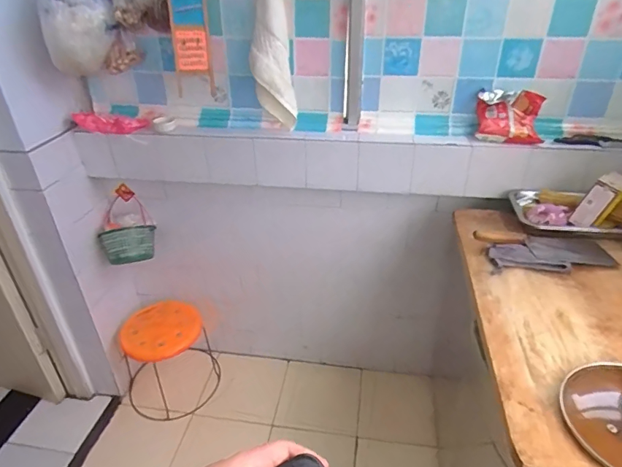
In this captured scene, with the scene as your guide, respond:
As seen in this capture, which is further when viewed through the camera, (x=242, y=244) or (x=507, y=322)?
(x=242, y=244)

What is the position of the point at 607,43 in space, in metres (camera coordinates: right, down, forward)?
(0.738, -0.474, 1.088)

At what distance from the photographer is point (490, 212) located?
3.757ft

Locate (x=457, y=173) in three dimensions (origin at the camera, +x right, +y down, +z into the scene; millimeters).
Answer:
(406, -167, 1210)

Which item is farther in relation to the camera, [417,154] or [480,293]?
[417,154]

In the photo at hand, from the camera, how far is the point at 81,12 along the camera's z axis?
108.0cm

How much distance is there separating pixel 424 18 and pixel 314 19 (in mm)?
284

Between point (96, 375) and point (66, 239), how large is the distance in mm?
544

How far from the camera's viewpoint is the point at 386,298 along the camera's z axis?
160.1 centimetres

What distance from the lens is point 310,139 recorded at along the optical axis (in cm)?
126.6

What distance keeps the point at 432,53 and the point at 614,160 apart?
1.764ft

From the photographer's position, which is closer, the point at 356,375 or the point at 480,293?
the point at 480,293

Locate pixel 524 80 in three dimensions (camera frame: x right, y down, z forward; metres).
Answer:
(0.563, -0.403, 1.150)

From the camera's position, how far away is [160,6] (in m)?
1.139

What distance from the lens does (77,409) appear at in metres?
1.651

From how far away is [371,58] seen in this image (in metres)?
1.174

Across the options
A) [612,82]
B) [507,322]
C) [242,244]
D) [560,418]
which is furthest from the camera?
[242,244]

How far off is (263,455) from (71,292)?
1367 mm

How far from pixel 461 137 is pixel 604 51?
15.50 inches

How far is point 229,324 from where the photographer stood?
1.769 meters

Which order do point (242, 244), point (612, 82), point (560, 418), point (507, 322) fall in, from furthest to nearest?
point (242, 244)
point (612, 82)
point (507, 322)
point (560, 418)

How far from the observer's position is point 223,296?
1.728m

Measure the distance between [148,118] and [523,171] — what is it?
42.61 inches
